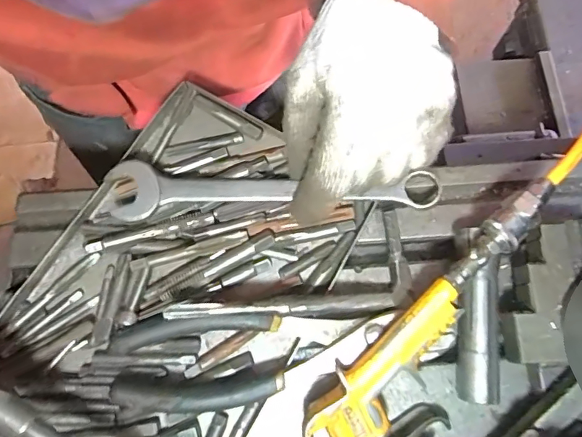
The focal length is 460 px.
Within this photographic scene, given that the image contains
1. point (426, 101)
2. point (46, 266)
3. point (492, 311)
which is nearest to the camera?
point (426, 101)

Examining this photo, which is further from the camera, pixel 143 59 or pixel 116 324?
pixel 143 59

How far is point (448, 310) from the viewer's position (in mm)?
266

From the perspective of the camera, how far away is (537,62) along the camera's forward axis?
53.4cm

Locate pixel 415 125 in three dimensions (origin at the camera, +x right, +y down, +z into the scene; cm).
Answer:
(7.1, -5.3, 25.0)

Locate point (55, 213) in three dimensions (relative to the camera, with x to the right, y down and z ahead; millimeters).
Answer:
(-163, -5, 333)

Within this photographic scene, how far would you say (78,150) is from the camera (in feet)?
1.937

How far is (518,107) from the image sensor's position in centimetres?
53.0

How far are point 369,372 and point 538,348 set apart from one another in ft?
0.317

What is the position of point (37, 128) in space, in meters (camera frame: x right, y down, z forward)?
(-0.691, -0.253, 1.292)

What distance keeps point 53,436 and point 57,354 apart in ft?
0.228

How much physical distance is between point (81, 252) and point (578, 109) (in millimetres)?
543

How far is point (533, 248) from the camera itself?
0.283 m

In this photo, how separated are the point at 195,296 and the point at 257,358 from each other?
56 millimetres

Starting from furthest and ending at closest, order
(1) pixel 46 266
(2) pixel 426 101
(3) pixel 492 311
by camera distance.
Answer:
(1) pixel 46 266
(3) pixel 492 311
(2) pixel 426 101

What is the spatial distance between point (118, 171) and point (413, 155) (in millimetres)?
189

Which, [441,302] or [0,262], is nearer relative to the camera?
[441,302]

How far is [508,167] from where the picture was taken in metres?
0.330

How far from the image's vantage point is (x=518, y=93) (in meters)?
0.536

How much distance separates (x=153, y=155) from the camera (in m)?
0.332

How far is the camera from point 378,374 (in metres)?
0.264

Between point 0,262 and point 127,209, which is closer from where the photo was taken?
point 127,209

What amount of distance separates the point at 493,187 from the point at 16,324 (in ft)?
1.088
